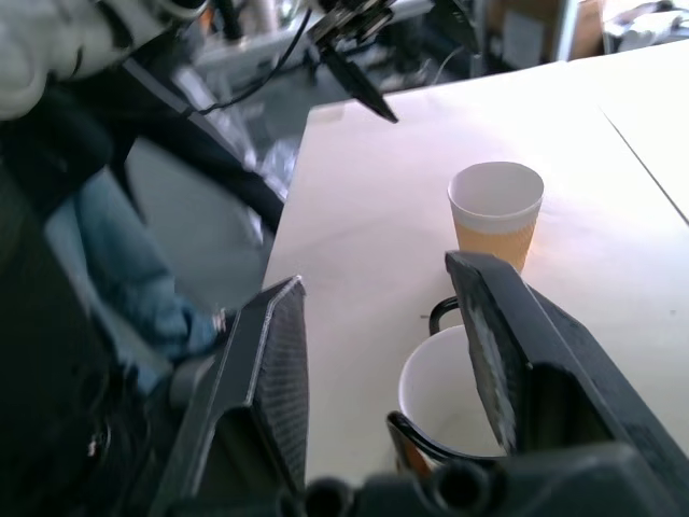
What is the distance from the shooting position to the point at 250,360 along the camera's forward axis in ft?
0.22

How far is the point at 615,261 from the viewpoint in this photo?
385 millimetres

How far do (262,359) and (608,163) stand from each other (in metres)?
0.55

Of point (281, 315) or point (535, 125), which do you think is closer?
point (281, 315)

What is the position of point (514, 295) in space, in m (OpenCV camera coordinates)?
(0.030, 0.006, 0.072)

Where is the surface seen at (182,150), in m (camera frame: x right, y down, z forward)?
(-0.343, -0.236, 0.924)

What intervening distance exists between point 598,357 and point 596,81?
0.74m

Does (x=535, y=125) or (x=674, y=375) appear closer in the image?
(x=674, y=375)

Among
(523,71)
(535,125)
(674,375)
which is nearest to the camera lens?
(674,375)

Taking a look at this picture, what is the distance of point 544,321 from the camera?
0.220 feet

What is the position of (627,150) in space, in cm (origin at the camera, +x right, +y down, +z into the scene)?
(34.7, -13.0, 50.7)

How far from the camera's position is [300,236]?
48.2cm

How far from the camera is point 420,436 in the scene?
19.7 centimetres

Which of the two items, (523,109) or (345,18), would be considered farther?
(523,109)

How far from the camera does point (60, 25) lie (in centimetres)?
30.7

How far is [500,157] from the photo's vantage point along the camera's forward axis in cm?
52.9

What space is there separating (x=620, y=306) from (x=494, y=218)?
0.464 feet

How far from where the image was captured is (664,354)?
0.31 meters

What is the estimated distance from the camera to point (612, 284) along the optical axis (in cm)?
36.6

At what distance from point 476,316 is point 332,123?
2.099 feet

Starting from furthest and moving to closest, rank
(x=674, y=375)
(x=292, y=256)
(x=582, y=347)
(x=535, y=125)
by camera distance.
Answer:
1. (x=535, y=125)
2. (x=292, y=256)
3. (x=674, y=375)
4. (x=582, y=347)

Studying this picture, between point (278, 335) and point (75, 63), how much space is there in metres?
0.36

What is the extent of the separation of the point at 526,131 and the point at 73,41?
0.52m
